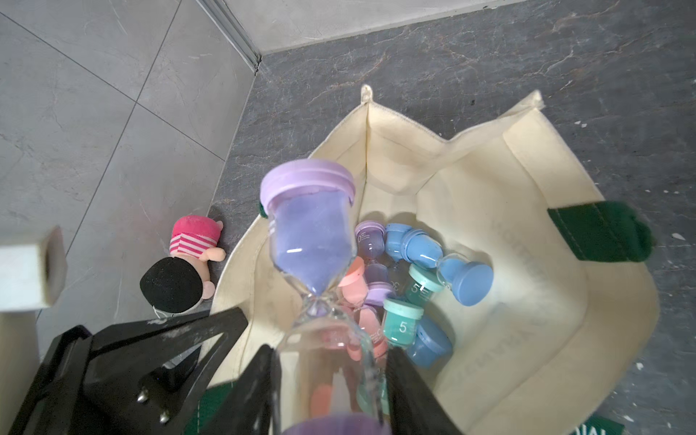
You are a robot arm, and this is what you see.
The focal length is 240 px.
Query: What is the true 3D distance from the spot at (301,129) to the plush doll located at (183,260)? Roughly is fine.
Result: 0.33 m
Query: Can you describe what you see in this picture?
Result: My gripper is holding an hourglass with purple sand above an open cream fabric bag containing more small sand timers, with a small doll lying on the grey floor beside it.
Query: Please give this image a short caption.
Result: Gripper holding a sand timer over a bag
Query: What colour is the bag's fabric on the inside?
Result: The inside of the bag is cream.
